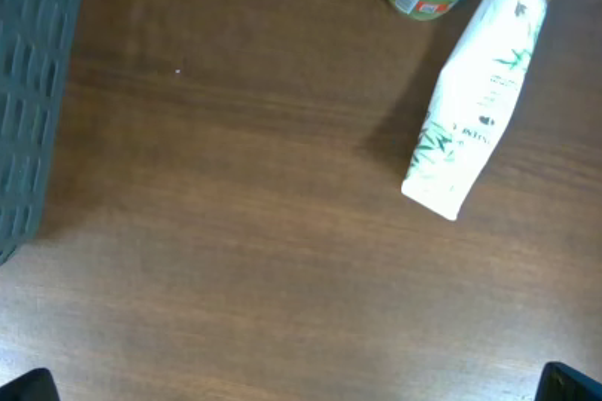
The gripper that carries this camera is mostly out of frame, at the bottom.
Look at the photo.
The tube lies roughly 35.5 cm from the fingertips.
